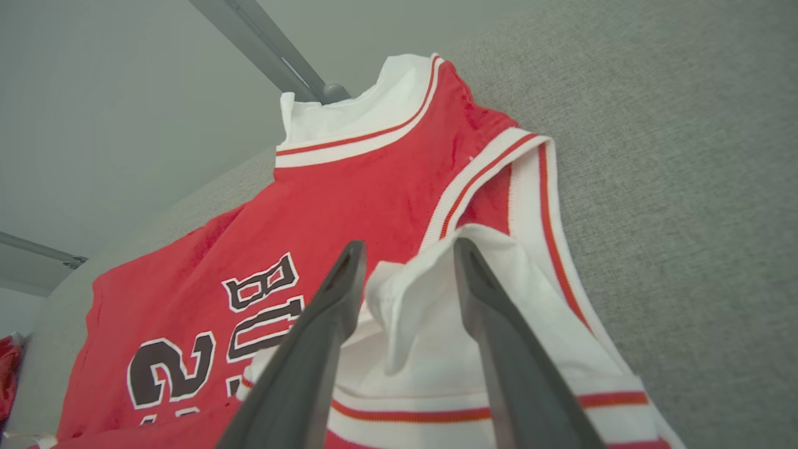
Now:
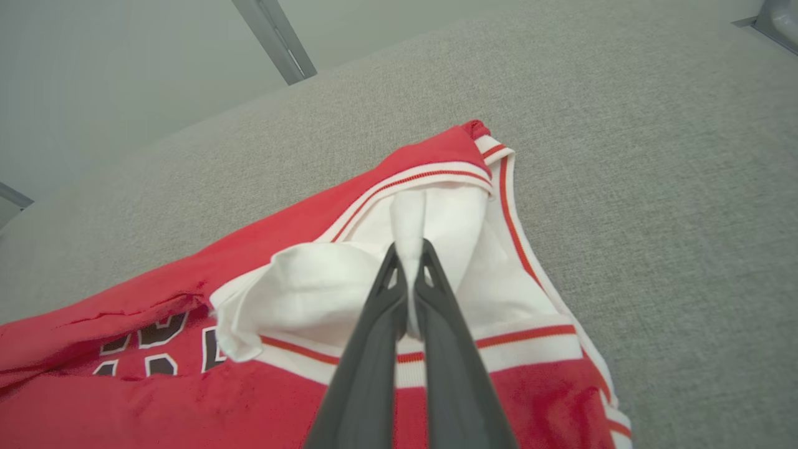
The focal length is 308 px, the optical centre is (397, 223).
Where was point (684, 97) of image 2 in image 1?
out of view
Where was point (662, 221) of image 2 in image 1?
out of view
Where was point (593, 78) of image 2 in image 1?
out of view
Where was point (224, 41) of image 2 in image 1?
[213, 71]
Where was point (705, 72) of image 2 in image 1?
out of view
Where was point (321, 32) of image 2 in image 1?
[323, 40]
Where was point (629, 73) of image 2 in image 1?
out of view
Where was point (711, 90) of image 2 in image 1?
out of view
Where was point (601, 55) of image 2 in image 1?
out of view
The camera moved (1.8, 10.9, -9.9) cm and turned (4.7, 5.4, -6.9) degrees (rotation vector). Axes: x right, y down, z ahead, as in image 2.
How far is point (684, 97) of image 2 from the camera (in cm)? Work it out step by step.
Same point in image 1: out of view, so can't triangulate
Estimated depth ≈ 18.1 cm
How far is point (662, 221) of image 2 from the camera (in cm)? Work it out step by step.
Same point in image 1: out of view, so can't triangulate
Estimated depth ≈ 14.4 cm
